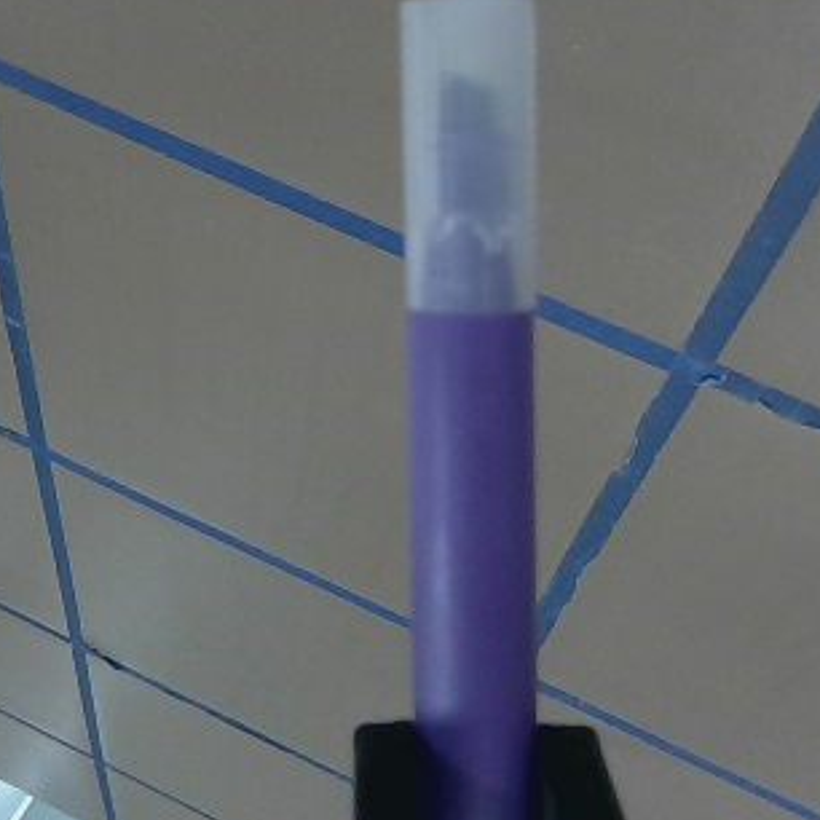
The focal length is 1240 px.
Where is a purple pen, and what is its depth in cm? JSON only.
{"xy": [464, 38], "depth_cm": 13.9}
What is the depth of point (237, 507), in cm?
54.2
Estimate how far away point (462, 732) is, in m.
0.142
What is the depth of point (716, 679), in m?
0.476
